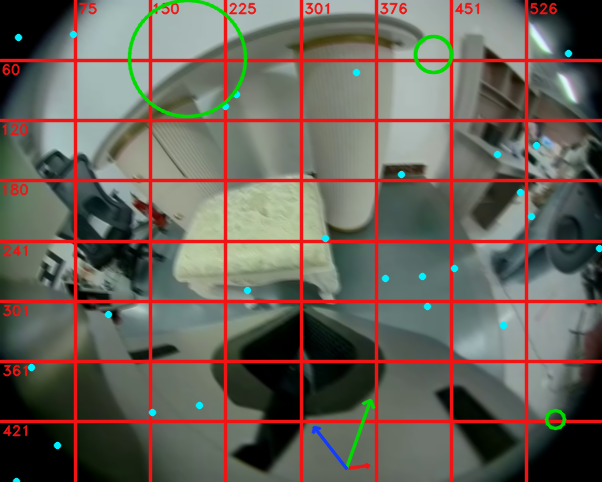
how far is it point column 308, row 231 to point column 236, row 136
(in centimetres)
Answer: Close to 81.7cm.
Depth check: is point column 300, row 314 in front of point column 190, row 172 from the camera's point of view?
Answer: yes
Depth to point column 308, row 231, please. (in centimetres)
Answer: It's 22.7cm away.
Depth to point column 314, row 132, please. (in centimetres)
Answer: It's 39.2cm away.
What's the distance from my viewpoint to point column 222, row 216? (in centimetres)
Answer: Point column 222, row 216 sits about 28.4cm away.
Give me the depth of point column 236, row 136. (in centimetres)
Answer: Roughly 66.6cm from the viewpoint.
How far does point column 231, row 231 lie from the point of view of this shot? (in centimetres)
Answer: Looks like 25.3cm.
